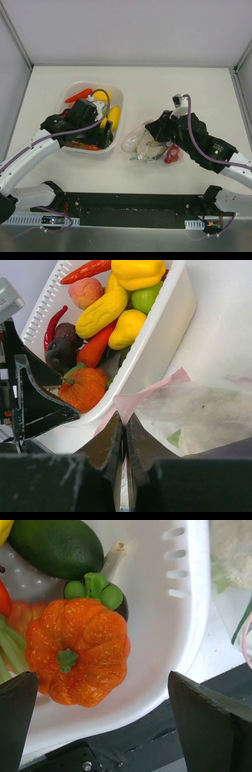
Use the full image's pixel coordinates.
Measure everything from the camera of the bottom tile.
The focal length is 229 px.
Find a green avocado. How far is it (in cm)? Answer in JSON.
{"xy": [57, 547], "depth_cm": 19.4}
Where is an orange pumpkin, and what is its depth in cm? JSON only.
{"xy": [78, 651], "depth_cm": 14.5}
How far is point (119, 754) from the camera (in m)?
0.369
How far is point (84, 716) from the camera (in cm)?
16.9
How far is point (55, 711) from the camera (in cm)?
17.8
